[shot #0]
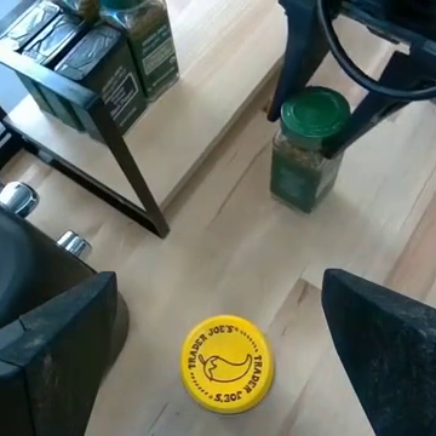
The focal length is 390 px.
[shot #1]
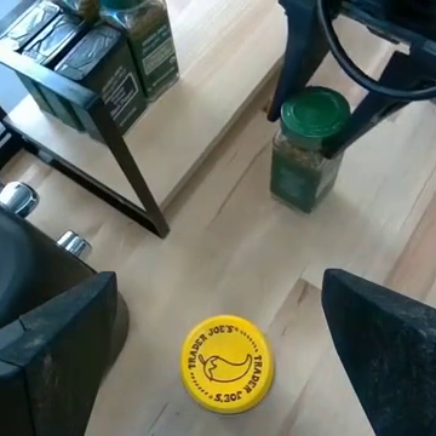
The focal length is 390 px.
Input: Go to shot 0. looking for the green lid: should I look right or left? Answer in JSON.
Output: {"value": "right"}
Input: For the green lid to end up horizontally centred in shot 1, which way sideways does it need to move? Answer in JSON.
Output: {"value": "left"}
